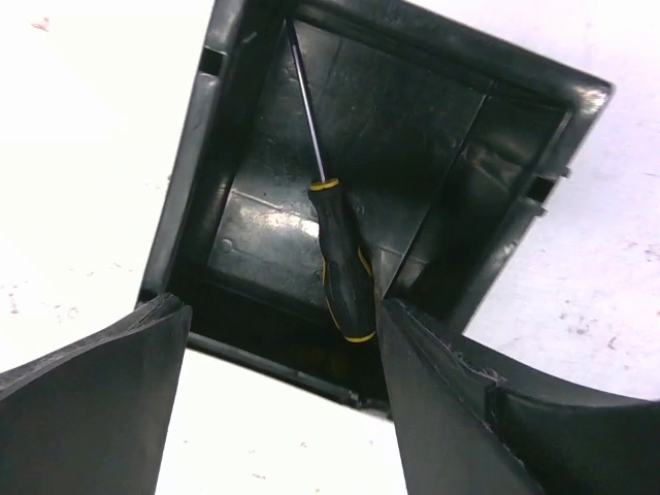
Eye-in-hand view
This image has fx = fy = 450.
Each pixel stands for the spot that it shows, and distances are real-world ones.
Prompt: Distance of pixel (450, 385) relative to pixel (444, 338)?
Response: The real-world distance between pixel (444, 338) and pixel (450, 385) is approximately 1.9 centimeters.

Prompt: the depth at pixel (383, 435)?
Response: From the viewpoint of this photo, pixel (383, 435) is 29.0 centimeters away.

Prompt: please estimate depth for pixel (506, 427)
Response: Measured from the camera, pixel (506, 427) is 6.4 centimeters away.

